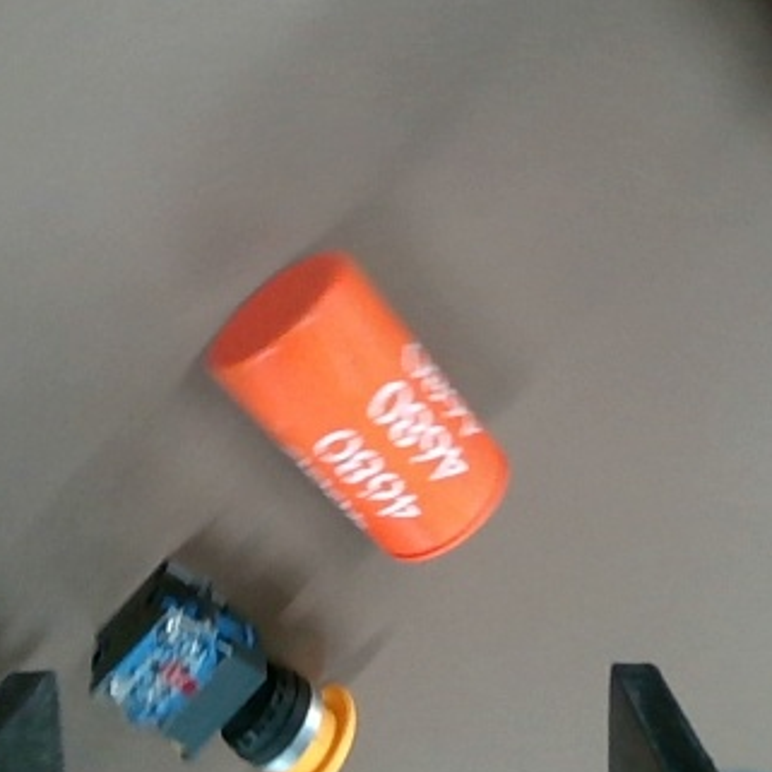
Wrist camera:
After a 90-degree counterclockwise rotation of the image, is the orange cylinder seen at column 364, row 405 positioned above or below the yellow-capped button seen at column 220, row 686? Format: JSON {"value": "above"}
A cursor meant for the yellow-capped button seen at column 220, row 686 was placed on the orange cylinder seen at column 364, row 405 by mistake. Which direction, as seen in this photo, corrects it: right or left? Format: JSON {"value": "left"}
